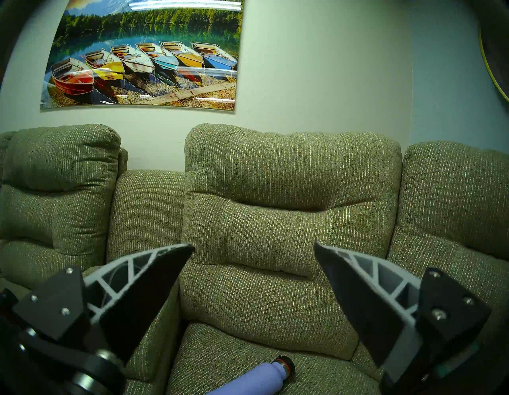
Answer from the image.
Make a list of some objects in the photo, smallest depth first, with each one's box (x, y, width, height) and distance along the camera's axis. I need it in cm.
- purple water bottle: [208, 356, 87, 39], 34.5 cm
- green striped sofa: [0, 124, 509, 271], 63.3 cm
- boat landscape picture: [40, 0, 204, 110], 89.6 cm

